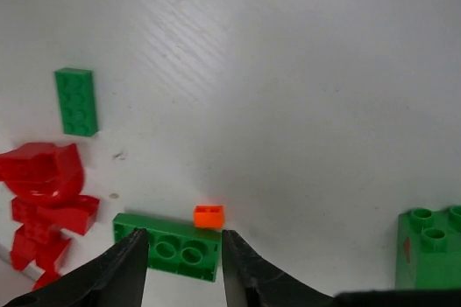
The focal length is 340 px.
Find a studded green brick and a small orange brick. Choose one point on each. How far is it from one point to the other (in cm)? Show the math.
Studded green brick: at (435, 239), depth: about 14.4 cm
Small orange brick: at (209, 216), depth: about 18.9 cm
Gap across the image: about 9.5 cm
Depth gap = 18.9 - 14.4 = 4.5 cm
Distance = sqrt(gap across the image^2 + depth gap^2) = sqrt(9.5^2 + 4.5^2) = 10.5 cm
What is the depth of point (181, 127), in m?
0.173
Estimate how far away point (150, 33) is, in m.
0.153
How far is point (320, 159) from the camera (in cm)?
16.5
